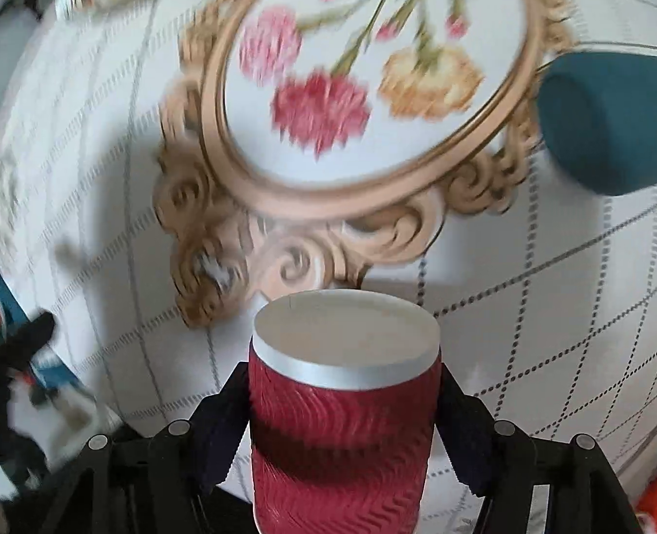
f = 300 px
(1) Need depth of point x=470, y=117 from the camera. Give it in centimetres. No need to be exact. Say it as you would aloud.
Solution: thirteen centimetres
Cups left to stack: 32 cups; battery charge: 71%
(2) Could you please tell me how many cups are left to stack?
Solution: There are 32 cups left to stack.
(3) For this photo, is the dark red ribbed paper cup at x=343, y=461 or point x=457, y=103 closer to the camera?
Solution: the dark red ribbed paper cup at x=343, y=461
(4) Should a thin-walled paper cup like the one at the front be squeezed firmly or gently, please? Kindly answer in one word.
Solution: Gently
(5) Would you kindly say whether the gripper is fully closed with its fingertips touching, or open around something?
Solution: Open around something.
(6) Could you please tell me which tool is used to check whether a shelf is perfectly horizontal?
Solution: A spirit level.
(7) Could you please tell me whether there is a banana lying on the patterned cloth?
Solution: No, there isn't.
